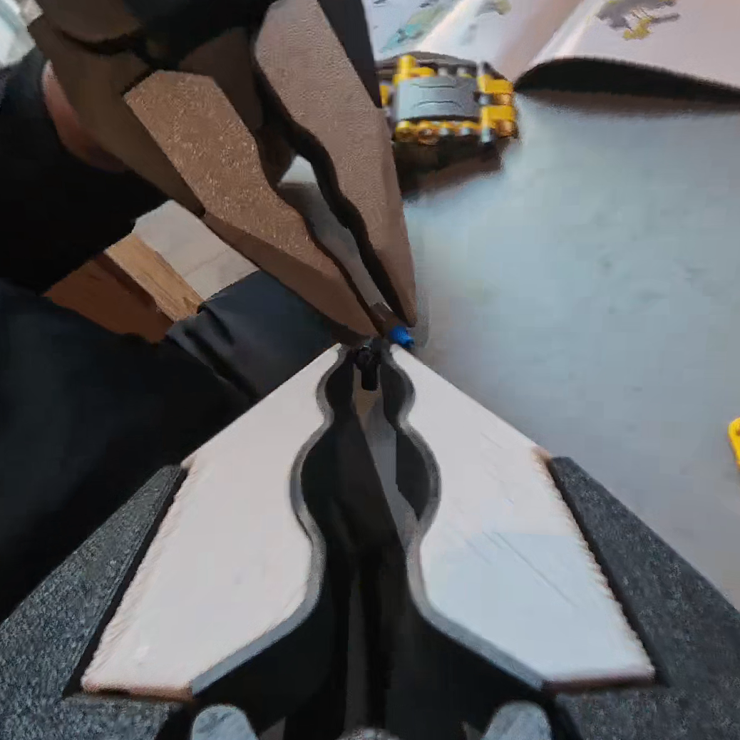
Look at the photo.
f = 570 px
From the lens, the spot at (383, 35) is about 32 cm away.
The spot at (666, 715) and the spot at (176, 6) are 20 cm apart.
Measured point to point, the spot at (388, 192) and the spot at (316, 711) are 15 cm apart.
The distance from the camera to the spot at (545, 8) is 26 cm.
